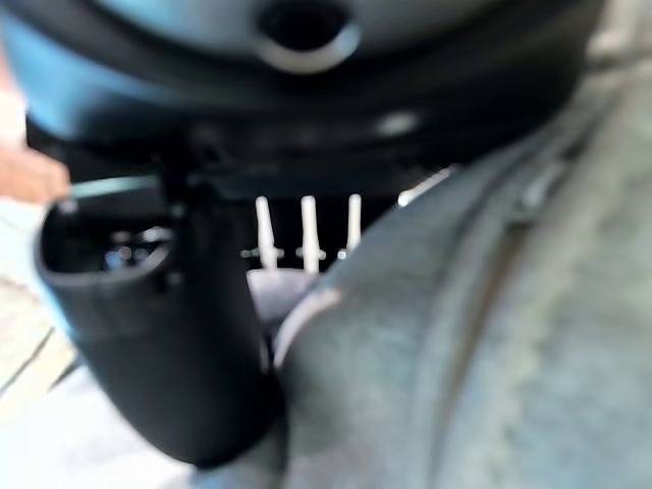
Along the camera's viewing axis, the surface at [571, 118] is 64 mm out.
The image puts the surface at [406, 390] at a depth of 97 mm.
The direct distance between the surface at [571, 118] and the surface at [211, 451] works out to 111 mm.
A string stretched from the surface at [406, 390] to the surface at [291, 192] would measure 72 mm.
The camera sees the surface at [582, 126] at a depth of 63 mm.
